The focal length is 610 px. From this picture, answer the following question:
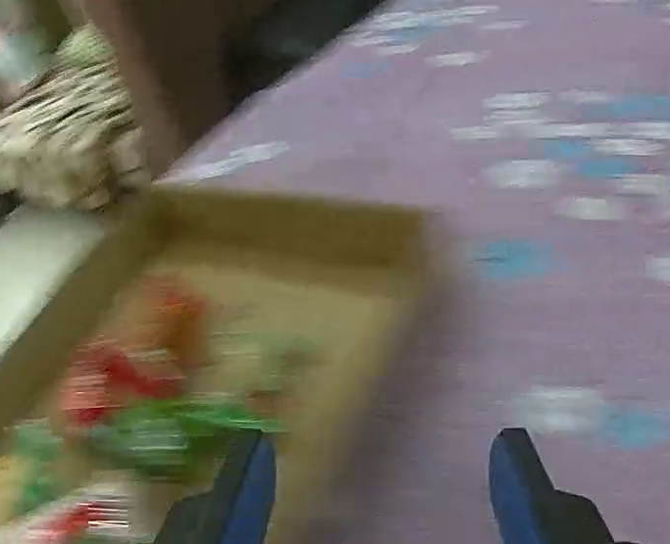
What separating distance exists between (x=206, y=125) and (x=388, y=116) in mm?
1113

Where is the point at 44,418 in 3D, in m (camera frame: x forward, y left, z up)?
(0.297, 0.161, -0.078)

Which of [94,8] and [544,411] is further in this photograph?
[94,8]

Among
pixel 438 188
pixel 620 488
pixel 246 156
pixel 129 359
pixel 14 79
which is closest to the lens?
pixel 620 488

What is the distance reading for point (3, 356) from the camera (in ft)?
0.980

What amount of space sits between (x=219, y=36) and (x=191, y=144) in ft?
0.893

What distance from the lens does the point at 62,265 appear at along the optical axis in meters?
2.029

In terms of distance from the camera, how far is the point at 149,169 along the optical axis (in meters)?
1.577

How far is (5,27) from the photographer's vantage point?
2.675 m

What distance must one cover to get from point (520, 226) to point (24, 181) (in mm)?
2273

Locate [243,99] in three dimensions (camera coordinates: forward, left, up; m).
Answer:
(1.471, 0.234, 0.435)

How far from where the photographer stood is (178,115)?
136.9cm

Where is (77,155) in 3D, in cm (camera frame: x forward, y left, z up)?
(169.0, 78.2, 35.3)

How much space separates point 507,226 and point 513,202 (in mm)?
19

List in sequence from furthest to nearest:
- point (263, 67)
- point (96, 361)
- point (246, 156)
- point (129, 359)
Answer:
point (263, 67), point (246, 156), point (96, 361), point (129, 359)

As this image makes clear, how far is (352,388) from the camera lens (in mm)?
253

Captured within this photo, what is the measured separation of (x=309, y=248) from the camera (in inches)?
12.56

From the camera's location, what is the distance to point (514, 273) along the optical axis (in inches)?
10.76

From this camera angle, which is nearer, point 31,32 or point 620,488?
point 620,488

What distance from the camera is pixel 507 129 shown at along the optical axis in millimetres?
359

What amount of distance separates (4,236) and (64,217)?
38.2 centimetres

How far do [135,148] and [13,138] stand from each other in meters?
0.910
